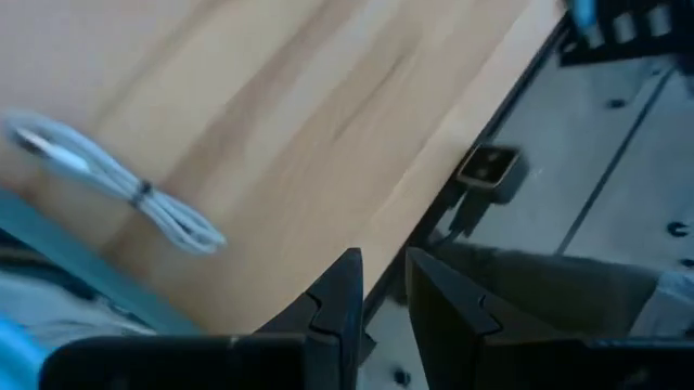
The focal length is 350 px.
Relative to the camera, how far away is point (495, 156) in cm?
31.1

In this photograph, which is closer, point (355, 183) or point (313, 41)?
point (313, 41)

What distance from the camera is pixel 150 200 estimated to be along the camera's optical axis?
20.8 cm

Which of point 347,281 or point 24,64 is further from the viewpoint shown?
point 24,64

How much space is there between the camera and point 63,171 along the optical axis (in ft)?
0.618

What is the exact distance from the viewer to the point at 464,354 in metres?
0.064

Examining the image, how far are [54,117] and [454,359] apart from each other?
22.8 cm

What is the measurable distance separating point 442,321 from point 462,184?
261 mm

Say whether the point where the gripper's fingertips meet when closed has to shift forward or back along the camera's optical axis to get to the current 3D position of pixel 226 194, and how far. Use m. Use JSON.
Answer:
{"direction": "forward", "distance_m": 0.129}

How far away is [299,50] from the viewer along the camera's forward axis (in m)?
0.246

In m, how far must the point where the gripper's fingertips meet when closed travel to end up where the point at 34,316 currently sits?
0.154

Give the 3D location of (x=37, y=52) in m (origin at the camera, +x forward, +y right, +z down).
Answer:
(0.180, -0.161, -0.076)

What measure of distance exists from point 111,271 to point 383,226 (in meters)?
0.200

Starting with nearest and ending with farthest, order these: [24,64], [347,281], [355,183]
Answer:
[347,281]
[24,64]
[355,183]

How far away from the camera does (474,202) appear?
304 millimetres

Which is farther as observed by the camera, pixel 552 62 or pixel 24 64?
pixel 552 62

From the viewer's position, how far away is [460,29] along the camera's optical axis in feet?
1.027

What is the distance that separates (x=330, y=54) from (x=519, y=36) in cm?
21.7

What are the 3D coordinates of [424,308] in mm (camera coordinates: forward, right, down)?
(86, 18, 27)

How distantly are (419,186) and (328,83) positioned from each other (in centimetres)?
12.4

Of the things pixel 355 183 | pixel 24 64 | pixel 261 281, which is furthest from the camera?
pixel 355 183

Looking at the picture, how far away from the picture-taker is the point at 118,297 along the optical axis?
166mm

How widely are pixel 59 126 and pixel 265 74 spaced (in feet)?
0.392

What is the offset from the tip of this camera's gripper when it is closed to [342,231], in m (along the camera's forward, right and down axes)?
(0.180, -0.016, 0.008)

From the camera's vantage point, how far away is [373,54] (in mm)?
275

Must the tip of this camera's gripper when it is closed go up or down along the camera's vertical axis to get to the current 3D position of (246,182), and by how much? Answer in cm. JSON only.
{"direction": "up", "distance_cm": 3.0}

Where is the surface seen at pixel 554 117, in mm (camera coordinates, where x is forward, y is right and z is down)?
(416, 244, -97)
